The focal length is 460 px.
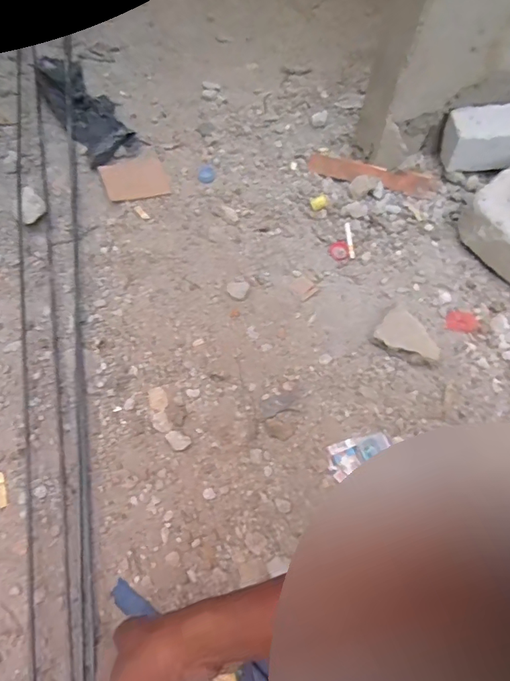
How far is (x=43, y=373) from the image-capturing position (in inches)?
24.60

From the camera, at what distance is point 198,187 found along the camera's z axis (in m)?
0.82

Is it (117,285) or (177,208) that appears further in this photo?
(177,208)

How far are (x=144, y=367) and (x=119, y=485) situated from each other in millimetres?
163

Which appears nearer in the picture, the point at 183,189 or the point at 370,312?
the point at 370,312

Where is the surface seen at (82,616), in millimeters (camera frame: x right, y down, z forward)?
(-182, 292, 485)

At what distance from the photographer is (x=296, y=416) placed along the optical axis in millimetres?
618

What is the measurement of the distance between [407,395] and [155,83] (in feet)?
2.58

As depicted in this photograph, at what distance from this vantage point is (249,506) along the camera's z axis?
55.9 cm

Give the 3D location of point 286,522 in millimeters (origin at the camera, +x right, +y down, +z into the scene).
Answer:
(38, 219, 551)

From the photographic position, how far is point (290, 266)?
0.73 meters

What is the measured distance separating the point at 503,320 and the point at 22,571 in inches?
28.26

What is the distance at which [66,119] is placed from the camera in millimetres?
819

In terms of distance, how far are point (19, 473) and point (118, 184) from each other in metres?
0.50

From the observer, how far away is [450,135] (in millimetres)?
760

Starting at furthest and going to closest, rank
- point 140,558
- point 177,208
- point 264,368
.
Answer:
point 177,208 → point 264,368 → point 140,558

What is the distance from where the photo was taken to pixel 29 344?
638mm

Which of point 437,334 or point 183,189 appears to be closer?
point 437,334

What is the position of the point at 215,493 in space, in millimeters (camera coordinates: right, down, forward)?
(-49, 190, 568)

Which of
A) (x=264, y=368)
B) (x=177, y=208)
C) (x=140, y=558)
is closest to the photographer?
(x=140, y=558)

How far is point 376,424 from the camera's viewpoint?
61.2 centimetres

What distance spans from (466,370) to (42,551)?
58.6 centimetres

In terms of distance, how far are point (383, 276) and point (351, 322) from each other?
10.1 cm
